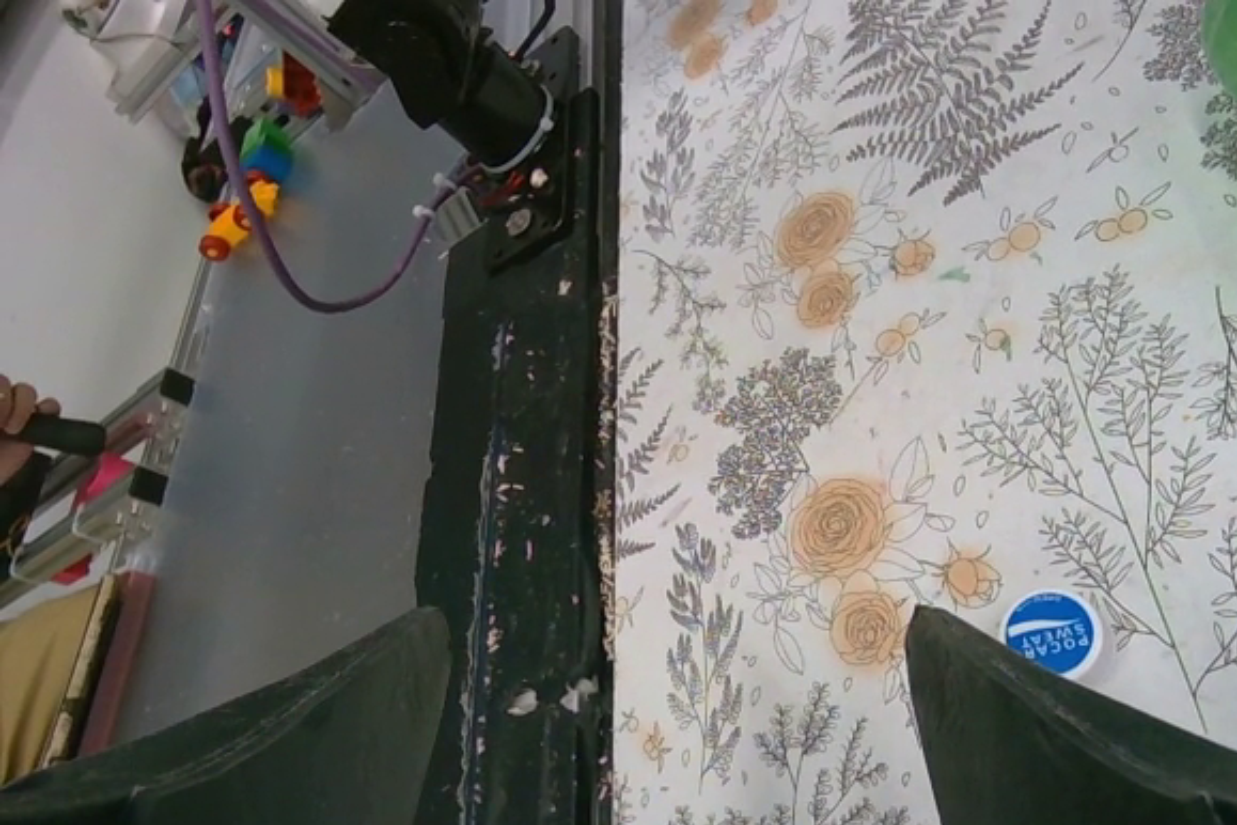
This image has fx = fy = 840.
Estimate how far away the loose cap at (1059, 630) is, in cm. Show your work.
Real size ≈ 2.6 cm
Edges: (1015, 605), (1098, 653)
Apparent size = sqrt((1098 - 1015)^2 + (653 - 605)^2) = 96 px
Depth = focal length * real size / apparent size = 840 * 2.6 / 96 = 22.8 cm
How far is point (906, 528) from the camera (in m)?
0.296
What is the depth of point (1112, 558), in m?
0.252
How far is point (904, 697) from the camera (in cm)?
27.4
